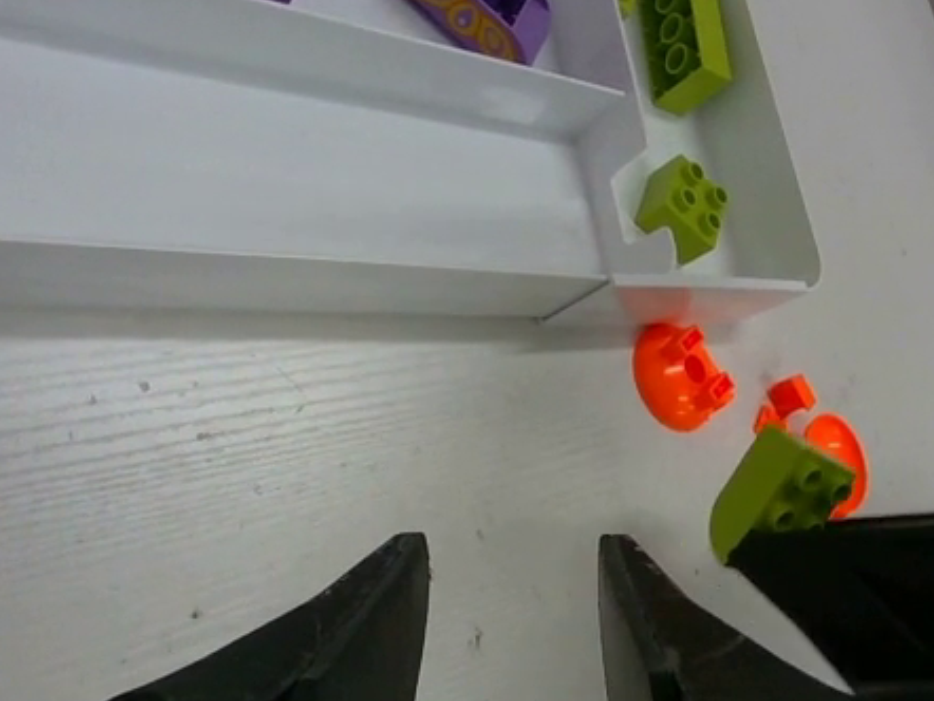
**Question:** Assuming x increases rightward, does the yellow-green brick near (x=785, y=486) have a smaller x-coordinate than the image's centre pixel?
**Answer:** no

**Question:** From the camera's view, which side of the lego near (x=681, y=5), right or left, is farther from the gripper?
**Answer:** right

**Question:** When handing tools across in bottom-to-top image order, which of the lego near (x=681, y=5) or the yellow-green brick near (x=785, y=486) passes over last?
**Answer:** the lego

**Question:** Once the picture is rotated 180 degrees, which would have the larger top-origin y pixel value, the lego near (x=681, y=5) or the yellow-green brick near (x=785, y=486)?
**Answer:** the lego

